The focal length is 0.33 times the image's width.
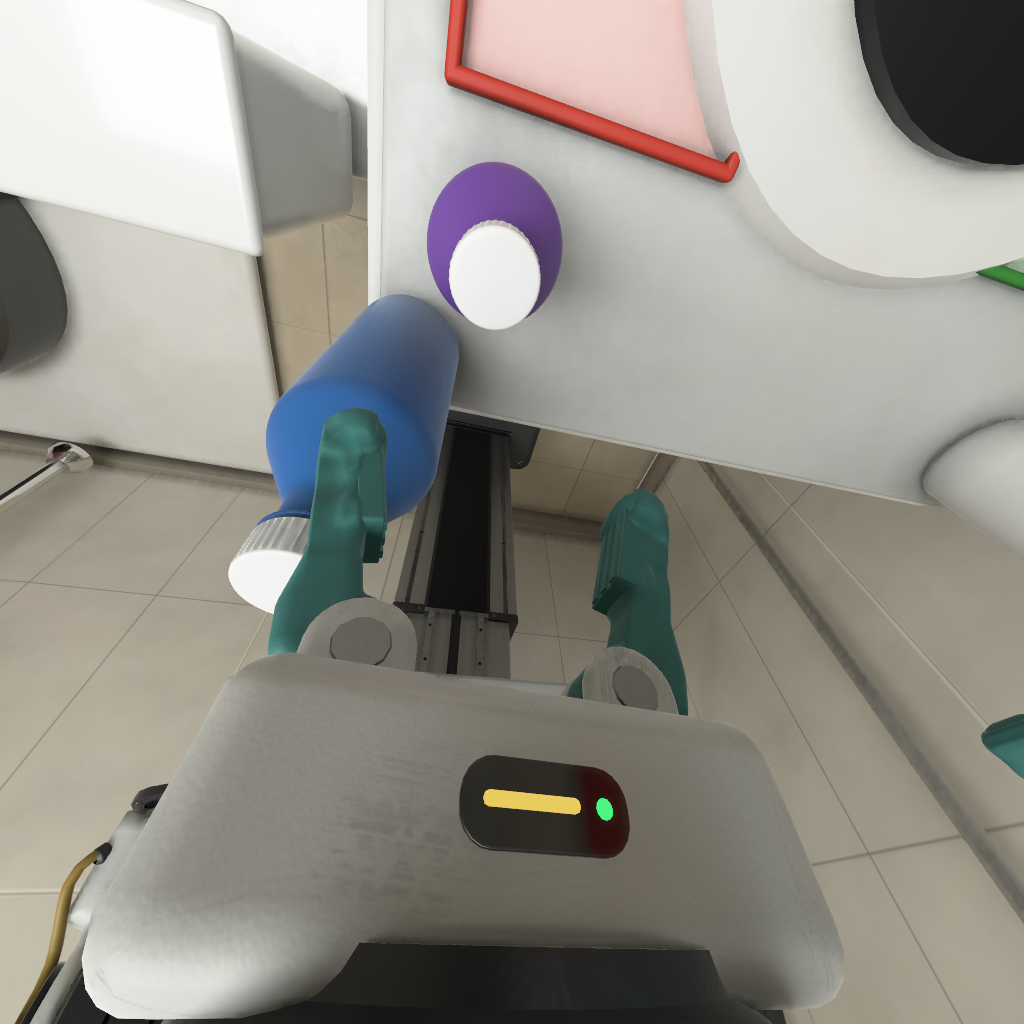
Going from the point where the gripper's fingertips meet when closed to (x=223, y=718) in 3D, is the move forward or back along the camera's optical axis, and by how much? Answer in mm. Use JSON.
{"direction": "back", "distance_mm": 84}

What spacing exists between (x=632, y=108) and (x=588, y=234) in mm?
62

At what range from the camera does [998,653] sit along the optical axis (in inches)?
21.99

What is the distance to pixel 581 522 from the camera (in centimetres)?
173.2

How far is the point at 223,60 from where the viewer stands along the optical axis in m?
0.299

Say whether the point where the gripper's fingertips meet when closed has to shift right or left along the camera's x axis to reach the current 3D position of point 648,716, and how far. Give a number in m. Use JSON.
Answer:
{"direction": "right", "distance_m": 0.021}

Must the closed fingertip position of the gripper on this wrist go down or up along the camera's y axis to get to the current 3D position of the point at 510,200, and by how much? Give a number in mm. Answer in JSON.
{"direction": "up", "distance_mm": 104}

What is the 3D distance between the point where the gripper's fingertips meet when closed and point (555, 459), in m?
1.437

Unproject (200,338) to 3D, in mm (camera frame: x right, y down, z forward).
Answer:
(-928, -517, 1137)

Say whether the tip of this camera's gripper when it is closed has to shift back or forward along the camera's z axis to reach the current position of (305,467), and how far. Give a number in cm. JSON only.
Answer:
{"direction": "forward", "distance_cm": 2.6}

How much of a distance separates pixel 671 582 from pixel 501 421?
0.811 m

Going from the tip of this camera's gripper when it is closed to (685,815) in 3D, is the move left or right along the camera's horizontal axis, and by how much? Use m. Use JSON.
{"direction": "right", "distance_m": 0.023}

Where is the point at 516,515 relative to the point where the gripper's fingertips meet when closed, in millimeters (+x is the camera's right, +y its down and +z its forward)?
(22, 26, 1537)

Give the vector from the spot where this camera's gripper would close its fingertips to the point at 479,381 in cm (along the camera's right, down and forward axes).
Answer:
(-2.6, -10.2, 20.7)

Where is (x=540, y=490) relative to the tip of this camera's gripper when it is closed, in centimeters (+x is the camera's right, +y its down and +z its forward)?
(12.5, -8.1, 151.5)

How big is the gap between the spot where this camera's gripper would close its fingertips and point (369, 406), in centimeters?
7.7

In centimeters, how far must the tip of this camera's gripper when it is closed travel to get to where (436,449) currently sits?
8.1

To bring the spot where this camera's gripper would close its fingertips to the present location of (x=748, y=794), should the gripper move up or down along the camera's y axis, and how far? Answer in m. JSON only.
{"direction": "down", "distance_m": 0.047}

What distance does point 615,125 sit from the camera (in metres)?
0.220

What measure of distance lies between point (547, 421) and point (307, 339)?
1.180 m
